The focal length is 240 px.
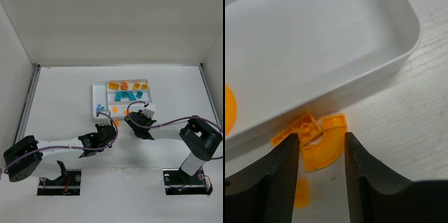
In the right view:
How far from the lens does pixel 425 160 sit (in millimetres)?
152

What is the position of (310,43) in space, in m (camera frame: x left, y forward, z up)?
(0.018, 0.161, 0.046)

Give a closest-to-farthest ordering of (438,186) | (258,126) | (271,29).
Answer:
(438,186), (258,126), (271,29)

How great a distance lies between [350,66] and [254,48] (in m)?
0.07

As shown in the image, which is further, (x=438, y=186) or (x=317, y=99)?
(x=317, y=99)

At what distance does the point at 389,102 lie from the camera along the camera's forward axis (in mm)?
156

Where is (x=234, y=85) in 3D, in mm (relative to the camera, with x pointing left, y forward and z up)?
(71, 164, 18)

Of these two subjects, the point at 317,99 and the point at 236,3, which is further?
the point at 236,3

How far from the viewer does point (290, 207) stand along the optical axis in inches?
4.23

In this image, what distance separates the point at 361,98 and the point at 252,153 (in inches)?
3.27

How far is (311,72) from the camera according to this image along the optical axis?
0.16 m

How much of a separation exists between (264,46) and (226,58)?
0.03 metres

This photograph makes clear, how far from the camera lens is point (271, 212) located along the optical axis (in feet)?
0.24

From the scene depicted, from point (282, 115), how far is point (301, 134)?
1.7cm

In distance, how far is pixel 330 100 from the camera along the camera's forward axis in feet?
0.50

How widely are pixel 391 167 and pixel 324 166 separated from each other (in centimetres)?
4.2

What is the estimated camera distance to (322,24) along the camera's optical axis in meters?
0.16

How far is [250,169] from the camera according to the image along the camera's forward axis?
0.09 metres

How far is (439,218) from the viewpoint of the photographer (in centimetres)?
3.1

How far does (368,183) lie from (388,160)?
0.08m

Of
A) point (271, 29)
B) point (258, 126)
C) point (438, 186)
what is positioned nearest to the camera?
point (438, 186)

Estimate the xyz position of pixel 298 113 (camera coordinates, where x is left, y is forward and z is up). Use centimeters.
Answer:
(2.4, 14.7, -0.1)
